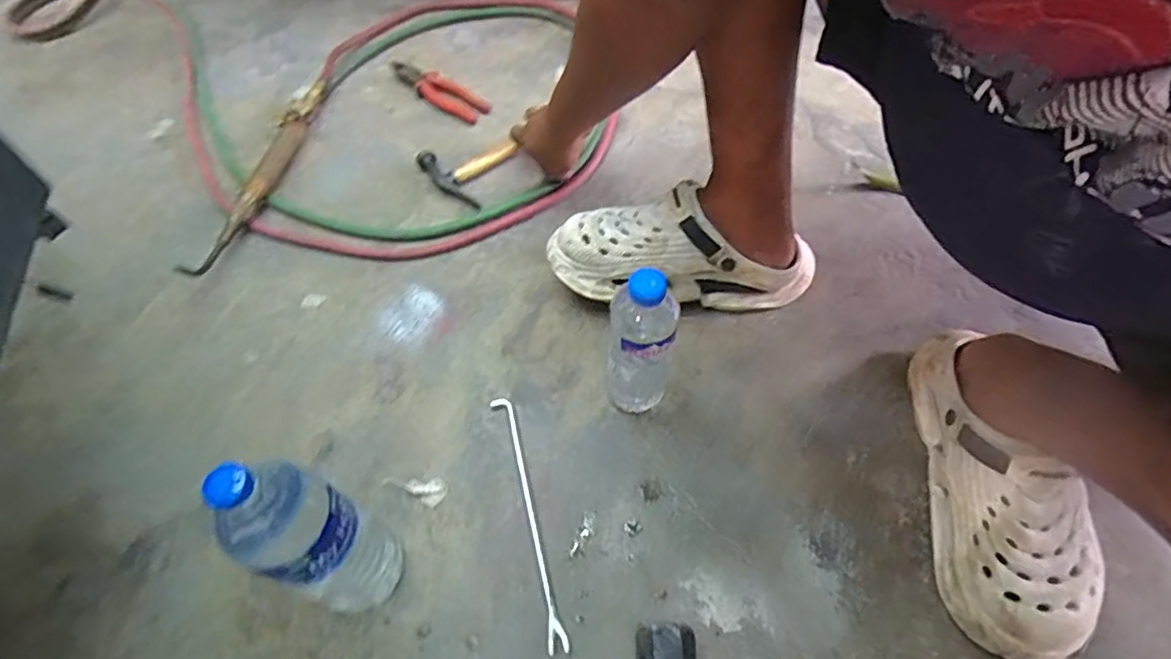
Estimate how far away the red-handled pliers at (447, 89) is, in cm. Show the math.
Opposite edges: (392, 62), (486, 114)
Physical size across the line of sight ≈ 16.9 cm
Size in the image = √((486 - 392)² + (114 - 62)²) = 107 px
Focal length ≈ 610 px
Distance = focal length · physical size / size in the image = 610 · 16.9 / 107 = 96.3 cm
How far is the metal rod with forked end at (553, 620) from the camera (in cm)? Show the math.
Opposite edges: (500, 397), (558, 647)
Physical size across the line of sight ≈ 25.3 cm
Size in the image = √((558 - 500)² + (647 - 397)²) = 257 px
Distance = focal length · physical size / size in the image = 610 · 25.3 / 257 = 60.1 cm
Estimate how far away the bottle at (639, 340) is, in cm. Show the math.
Opposite edges: (645, 267), (640, 414)
Physical size across the line of sight ≈ 14.0 cm
Size in the image = √((645 - 640)² + (414 - 267)²) = 147 px
Distance = focal length · physical size / size in the image = 610 · 14.0 / 147 = 58.1 cm
